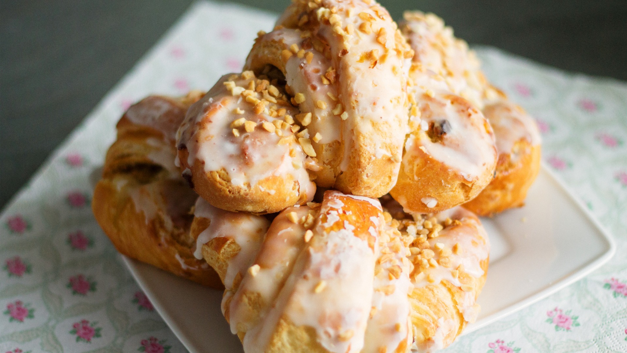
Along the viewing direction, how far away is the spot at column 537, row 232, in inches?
17.0 inches
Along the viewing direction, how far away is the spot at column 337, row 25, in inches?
13.9 inches
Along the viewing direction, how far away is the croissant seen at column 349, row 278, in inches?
12.8 inches
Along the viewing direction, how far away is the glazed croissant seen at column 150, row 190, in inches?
15.8 inches
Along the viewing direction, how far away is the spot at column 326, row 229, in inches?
13.2 inches
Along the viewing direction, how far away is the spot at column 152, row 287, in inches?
15.6 inches
